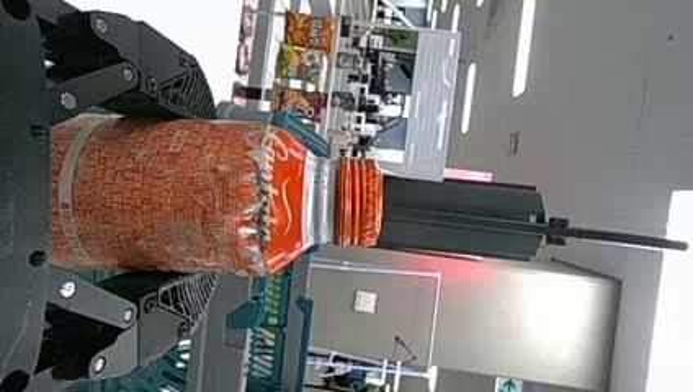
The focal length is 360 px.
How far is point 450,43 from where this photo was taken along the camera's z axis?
1655mm

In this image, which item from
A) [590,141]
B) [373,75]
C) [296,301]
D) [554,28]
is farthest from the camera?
[373,75]

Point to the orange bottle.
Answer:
[164,196]

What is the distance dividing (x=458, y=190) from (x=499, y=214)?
0.201 meters

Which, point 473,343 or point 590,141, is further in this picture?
point 590,141

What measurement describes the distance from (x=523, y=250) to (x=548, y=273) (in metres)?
0.824

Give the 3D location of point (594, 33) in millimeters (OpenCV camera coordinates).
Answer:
(2120, -1383, 3002)

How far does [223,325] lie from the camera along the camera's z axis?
28.7 centimetres

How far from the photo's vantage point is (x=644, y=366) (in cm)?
191.8

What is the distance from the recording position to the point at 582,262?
2570 millimetres

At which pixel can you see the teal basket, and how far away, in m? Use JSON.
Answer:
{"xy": [281, 325], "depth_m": 0.591}

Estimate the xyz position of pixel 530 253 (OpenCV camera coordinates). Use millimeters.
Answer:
(822, 266, 1576)

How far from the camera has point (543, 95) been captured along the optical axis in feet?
11.893

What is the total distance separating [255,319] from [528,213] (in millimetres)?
1497

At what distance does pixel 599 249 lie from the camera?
2.437m

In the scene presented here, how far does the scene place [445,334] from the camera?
225.2 cm

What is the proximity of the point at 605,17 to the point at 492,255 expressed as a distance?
263.4 cm

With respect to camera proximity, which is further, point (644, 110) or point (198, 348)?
point (644, 110)

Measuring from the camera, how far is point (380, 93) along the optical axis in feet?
26.509
